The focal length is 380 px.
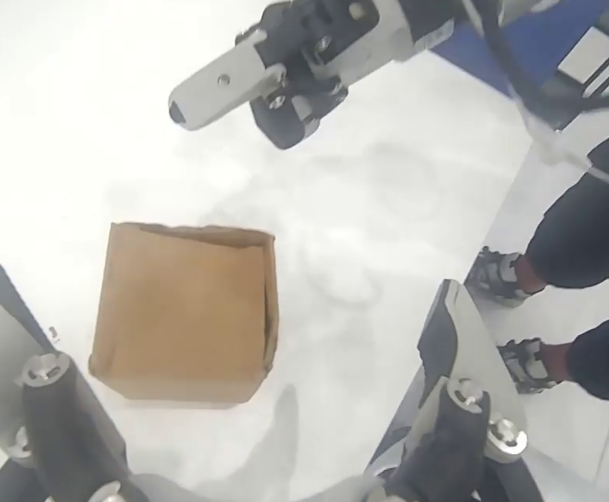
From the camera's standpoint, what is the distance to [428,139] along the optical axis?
0.406m

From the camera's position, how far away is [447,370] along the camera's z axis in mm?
99

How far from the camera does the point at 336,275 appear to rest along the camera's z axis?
0.982 feet

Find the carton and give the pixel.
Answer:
(184,313)

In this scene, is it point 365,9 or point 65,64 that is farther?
point 65,64

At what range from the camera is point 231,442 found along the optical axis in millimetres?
221

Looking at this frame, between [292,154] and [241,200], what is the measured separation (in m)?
0.073

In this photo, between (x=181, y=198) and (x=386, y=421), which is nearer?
(x=386, y=421)

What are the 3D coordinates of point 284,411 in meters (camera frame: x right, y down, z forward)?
(-0.012, 0.104, 0.239)

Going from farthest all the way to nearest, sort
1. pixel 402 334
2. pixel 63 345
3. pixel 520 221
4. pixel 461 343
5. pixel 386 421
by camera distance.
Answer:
pixel 520 221
pixel 402 334
pixel 386 421
pixel 63 345
pixel 461 343

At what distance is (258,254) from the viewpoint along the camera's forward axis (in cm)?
19.7

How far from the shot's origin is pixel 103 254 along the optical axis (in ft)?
0.852

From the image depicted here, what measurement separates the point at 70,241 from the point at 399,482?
0.275 m

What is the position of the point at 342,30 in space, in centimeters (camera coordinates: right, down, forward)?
(1.6, -9.6, 16.8)

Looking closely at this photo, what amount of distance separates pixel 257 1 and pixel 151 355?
470 millimetres

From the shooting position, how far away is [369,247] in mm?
320

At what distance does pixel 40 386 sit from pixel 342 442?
213 mm

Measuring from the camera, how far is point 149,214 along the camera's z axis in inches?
11.23
